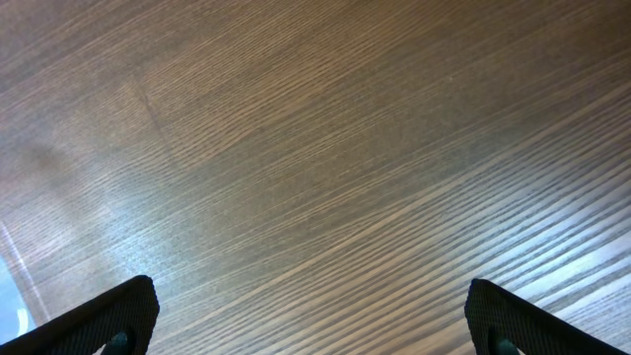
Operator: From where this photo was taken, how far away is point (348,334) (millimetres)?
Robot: approx. 277 mm
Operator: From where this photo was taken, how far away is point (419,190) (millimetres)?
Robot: approx. 272 mm
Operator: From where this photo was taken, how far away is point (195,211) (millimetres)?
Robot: approx. 283 mm
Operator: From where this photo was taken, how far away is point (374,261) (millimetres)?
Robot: approx. 275 mm
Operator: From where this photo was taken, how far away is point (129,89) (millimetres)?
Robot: approx. 285 mm
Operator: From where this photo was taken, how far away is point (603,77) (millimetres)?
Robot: approx. 262 mm
